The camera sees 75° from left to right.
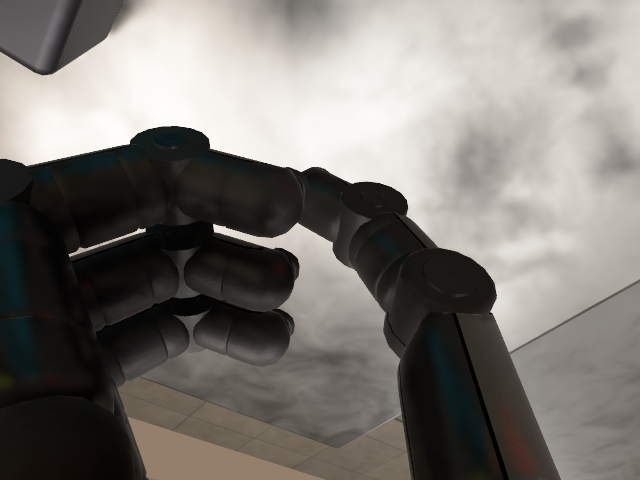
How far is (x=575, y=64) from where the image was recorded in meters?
0.193

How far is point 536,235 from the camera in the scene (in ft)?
0.845

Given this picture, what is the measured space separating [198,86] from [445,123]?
0.404ft

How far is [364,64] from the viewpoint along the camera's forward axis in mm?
192

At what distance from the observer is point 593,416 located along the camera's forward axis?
522 millimetres

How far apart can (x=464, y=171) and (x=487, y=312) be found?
15.6 cm

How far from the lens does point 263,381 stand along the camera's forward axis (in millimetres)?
358

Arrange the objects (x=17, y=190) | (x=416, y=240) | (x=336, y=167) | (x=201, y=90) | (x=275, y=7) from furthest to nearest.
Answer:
1. (x=336, y=167)
2. (x=201, y=90)
3. (x=275, y=7)
4. (x=416, y=240)
5. (x=17, y=190)

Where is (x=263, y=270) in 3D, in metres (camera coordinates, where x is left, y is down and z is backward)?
(0.013, 0.007, -0.095)

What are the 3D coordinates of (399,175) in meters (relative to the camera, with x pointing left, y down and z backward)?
(-0.044, -0.036, -0.230)

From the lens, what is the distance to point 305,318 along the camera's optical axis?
1.002 feet

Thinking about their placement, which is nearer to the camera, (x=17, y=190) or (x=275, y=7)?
(x=17, y=190)

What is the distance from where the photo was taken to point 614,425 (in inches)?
21.14

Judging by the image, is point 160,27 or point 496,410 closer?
point 496,410

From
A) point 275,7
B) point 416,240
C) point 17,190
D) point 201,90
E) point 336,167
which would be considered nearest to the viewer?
point 17,190

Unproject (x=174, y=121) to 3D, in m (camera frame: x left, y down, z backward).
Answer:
(0.073, -0.060, -0.209)

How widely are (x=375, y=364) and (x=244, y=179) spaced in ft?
0.960

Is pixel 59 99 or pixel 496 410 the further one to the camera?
pixel 59 99

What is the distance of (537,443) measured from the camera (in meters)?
0.066

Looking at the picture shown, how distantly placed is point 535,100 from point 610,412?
493 mm

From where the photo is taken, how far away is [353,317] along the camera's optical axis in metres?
0.305

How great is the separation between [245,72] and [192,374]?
0.846 ft

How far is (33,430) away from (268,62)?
0.182 metres
